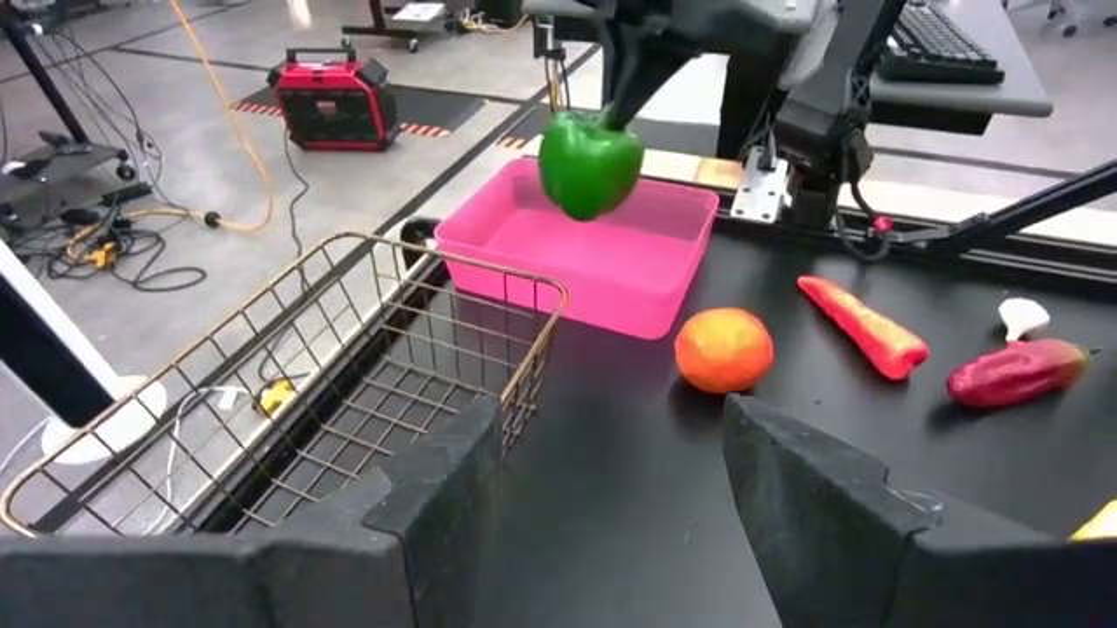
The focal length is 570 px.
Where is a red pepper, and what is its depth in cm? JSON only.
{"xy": [890, 346], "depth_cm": 48.5}
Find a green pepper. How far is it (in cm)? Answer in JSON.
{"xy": [590, 156], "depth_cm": 40.3}
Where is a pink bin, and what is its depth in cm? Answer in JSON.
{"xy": [622, 259], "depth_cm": 62.9}
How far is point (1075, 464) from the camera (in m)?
0.423
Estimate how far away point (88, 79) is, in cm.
375.7
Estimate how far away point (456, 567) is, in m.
0.075
